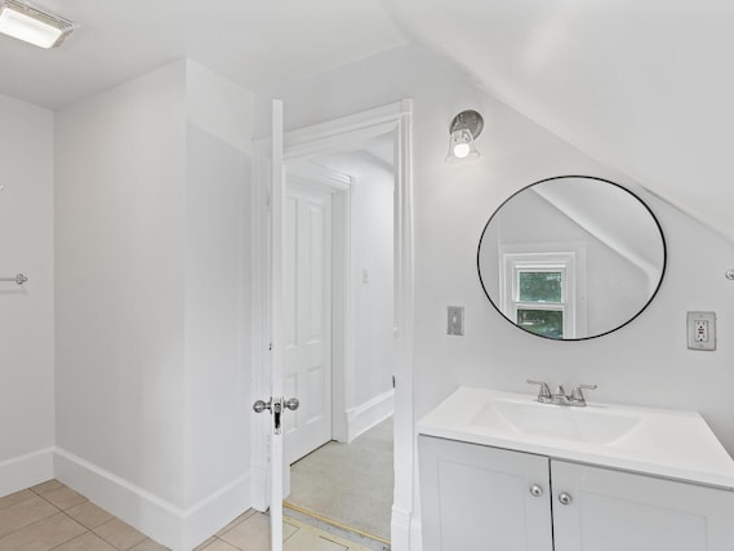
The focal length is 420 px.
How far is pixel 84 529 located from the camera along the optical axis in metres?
2.18

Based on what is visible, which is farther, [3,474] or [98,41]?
[3,474]

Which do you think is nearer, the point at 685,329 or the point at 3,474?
the point at 685,329

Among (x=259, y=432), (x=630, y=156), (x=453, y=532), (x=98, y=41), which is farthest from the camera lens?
(x=259, y=432)

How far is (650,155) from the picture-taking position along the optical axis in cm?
96

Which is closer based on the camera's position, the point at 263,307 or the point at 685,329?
the point at 685,329

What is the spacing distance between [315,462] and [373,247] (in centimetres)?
181

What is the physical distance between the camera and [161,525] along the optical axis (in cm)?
211

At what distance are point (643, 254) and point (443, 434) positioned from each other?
962mm

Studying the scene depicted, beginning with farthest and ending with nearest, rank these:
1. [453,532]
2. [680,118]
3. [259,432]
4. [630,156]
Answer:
[259,432] → [453,532] → [630,156] → [680,118]

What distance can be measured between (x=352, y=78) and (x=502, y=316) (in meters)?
1.40

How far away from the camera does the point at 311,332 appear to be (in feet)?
10.3

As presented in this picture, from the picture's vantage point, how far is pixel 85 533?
2151 millimetres

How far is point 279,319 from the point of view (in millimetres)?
1471

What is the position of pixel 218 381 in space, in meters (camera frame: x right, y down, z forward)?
(-0.81, 0.58, 2.27)

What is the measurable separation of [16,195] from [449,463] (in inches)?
118

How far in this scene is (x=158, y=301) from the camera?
2191 millimetres

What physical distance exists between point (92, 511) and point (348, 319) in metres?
1.99

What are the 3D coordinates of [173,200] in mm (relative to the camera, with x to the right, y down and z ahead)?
(-1001, -386, 2133)

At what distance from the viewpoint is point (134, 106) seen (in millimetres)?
2302

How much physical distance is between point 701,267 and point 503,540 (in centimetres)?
111

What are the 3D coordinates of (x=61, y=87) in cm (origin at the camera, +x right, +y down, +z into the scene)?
(-178, -110, 240)

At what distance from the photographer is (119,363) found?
7.70 ft
